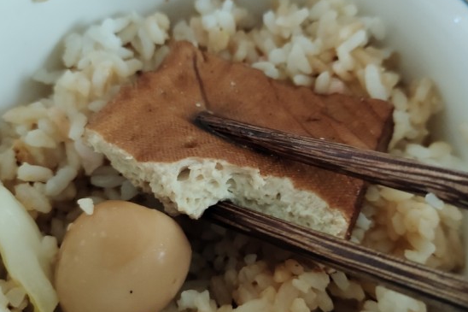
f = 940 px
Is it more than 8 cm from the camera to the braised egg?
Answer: Yes
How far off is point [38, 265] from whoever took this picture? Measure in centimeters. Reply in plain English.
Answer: It's roughly 19.0 cm from the lens.
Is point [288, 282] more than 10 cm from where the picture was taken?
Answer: Yes
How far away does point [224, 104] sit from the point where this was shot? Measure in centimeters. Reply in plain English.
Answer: I'd estimate 21.0 cm.
